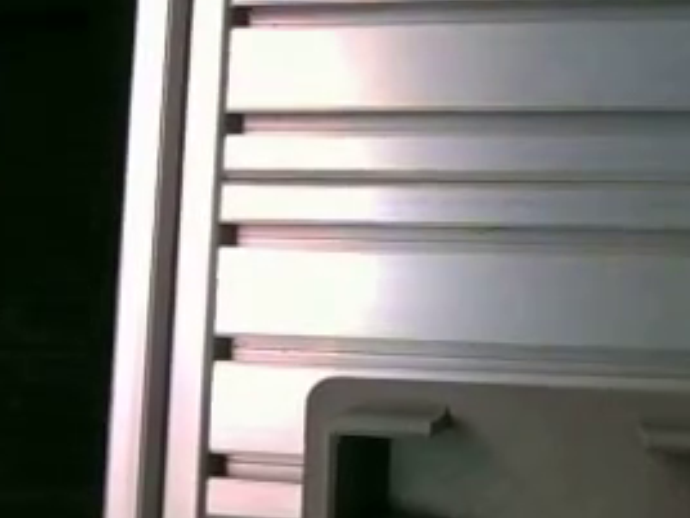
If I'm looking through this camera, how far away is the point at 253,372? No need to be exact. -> It's about 34 centimeters away.
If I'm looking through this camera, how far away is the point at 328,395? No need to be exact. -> It's about 34 centimeters away.
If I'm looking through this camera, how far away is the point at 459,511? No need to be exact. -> It's about 33 centimeters away.
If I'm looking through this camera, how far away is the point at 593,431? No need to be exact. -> It's about 33 centimeters away.
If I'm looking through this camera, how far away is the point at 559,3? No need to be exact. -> It's about 33 centimeters away.
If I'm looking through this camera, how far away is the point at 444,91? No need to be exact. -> It's about 34 centimeters away.
